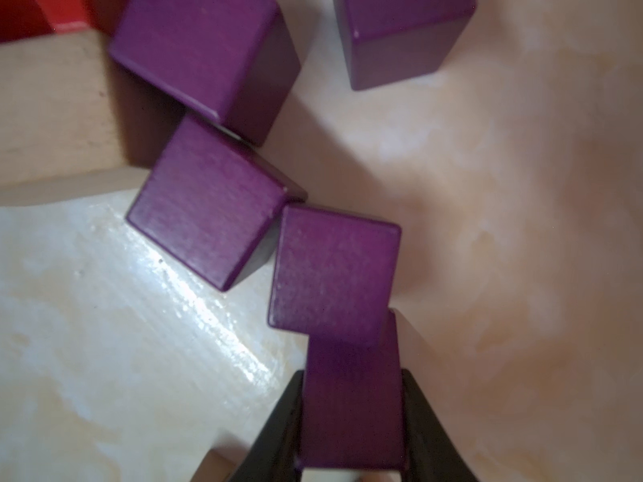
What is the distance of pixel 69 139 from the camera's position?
0.067 meters

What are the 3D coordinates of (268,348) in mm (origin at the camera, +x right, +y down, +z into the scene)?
(-18, 35, 100)

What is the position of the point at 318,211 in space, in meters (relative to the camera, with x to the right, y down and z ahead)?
(0.000, -0.007, 0.065)

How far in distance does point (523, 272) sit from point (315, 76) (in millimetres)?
95

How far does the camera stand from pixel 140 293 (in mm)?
102

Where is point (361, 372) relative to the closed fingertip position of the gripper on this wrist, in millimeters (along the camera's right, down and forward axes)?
(2, -11, -15)

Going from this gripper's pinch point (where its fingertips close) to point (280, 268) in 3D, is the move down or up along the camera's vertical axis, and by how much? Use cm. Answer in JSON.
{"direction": "up", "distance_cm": 4.2}

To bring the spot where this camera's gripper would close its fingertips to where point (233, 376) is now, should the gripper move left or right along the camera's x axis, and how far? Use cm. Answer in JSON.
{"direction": "left", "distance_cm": 4.2}

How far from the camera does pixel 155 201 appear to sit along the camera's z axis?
67 millimetres

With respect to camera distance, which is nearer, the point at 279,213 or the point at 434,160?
the point at 279,213

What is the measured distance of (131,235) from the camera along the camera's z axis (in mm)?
99

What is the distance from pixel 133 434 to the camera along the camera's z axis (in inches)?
4.26

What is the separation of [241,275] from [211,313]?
0.126 feet

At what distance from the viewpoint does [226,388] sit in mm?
103

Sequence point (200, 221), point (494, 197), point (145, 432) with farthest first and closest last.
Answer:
point (145, 432)
point (494, 197)
point (200, 221)

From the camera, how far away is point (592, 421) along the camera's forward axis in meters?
0.092

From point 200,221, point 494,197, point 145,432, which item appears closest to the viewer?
point 200,221

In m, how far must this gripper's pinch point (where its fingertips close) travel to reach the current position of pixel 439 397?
0.033

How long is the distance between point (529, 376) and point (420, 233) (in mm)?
64

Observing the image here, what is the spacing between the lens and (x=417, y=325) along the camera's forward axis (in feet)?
0.309

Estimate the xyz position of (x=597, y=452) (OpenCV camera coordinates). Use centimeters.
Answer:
(10.4, 7.5, 9.4)

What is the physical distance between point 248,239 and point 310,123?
0.045 metres

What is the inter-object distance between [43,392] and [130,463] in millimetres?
39

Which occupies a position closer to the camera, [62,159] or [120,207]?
[62,159]

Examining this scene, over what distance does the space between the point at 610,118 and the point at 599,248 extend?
4.1 cm

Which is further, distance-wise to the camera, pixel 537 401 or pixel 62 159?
pixel 537 401

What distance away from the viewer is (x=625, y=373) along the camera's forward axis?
0.089m
